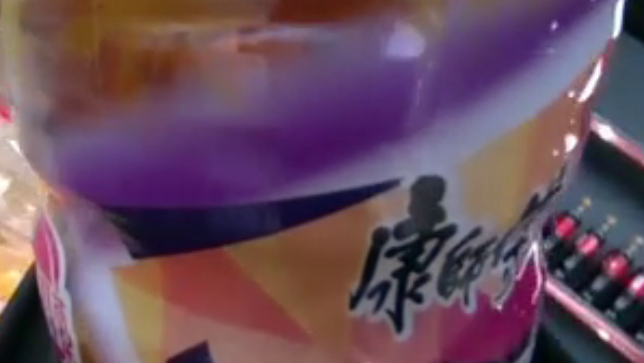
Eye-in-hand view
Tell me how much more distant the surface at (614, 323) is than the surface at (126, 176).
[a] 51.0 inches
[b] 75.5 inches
b
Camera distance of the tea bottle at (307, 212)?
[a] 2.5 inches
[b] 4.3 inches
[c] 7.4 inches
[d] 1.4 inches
a
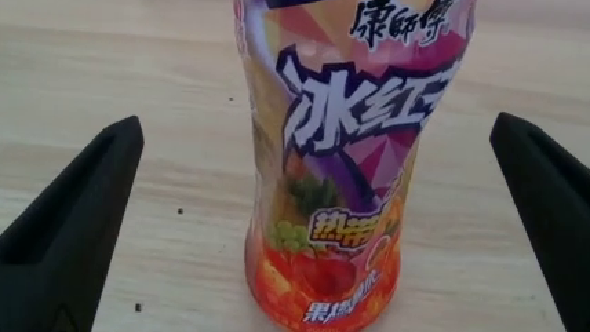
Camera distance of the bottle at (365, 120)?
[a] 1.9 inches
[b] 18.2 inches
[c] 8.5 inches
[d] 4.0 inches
d
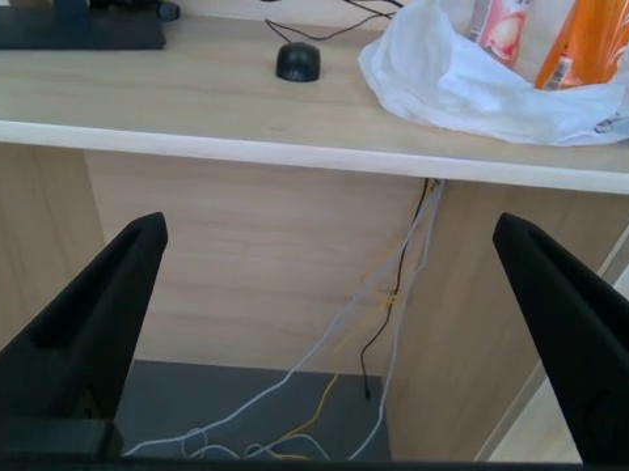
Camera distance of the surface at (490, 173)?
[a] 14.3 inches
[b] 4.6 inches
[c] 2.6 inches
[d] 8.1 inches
a
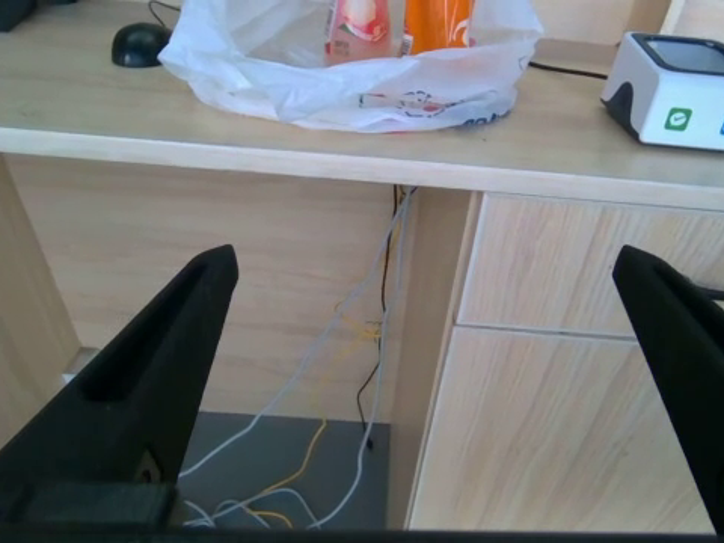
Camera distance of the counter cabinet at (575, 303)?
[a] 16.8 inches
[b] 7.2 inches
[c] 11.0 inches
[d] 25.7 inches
a
